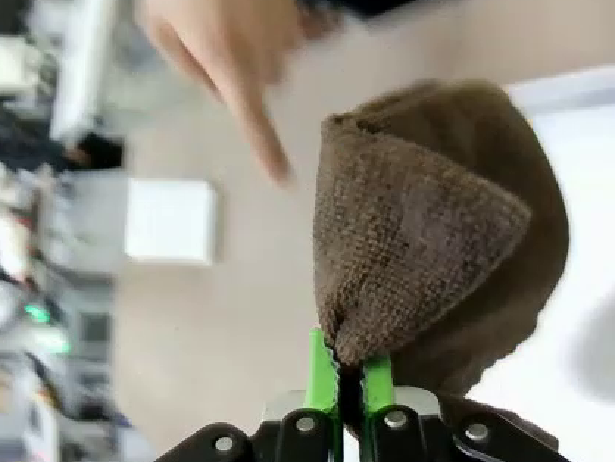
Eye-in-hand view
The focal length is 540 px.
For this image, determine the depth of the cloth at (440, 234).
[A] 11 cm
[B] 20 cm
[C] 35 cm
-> A
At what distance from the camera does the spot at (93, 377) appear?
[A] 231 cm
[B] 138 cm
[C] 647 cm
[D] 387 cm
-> A
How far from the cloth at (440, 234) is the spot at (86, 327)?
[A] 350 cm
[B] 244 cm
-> B
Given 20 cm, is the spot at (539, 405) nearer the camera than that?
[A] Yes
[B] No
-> B
